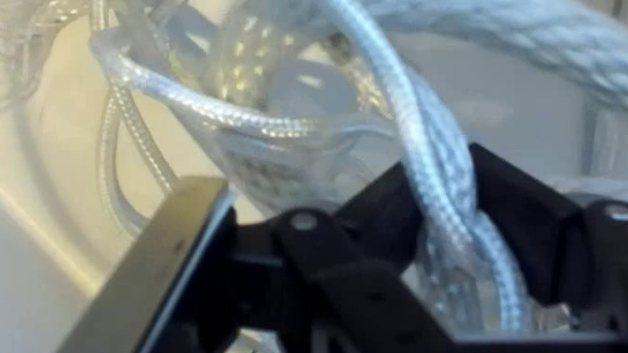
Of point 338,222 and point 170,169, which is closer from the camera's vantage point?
point 338,222

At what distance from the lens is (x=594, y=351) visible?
9.5 cm

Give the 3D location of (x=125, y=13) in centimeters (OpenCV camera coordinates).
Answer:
(-6.8, -5.9, 24.4)

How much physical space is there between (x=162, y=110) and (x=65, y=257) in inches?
2.99

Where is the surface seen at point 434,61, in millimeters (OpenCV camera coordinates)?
(45, -43, 252)

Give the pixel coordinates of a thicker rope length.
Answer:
(531,20)

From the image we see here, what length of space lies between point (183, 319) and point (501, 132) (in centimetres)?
18.3

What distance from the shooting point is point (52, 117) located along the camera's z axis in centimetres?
27.1

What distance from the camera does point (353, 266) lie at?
10.7cm

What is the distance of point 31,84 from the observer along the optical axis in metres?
0.266

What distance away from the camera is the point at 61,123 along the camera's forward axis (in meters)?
0.271

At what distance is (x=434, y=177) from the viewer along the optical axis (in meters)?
0.148

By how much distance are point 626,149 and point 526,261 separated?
140 mm

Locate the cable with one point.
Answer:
[373,46]

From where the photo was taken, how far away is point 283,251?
12.2 centimetres

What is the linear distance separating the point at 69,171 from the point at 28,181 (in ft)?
0.057

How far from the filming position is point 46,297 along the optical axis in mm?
273

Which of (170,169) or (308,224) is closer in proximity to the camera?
(308,224)
